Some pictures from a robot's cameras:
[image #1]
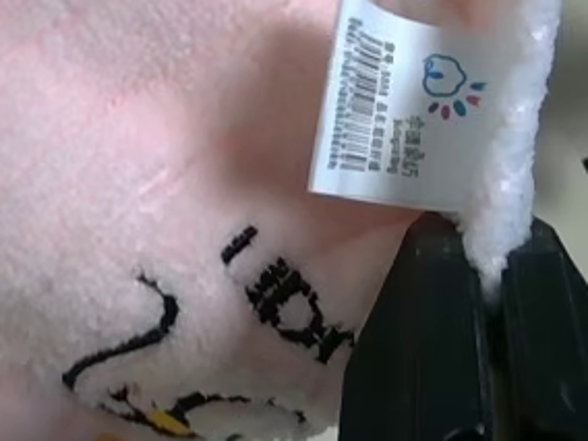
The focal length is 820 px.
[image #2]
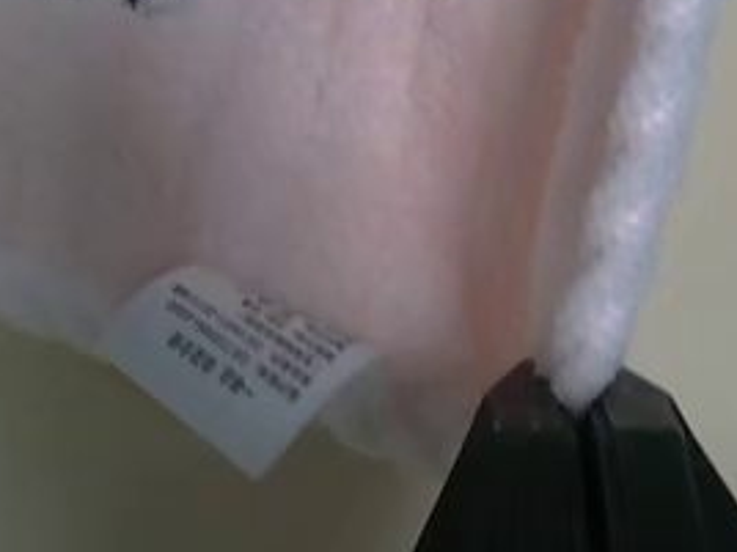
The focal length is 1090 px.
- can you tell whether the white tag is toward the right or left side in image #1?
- right
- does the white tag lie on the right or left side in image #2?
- left
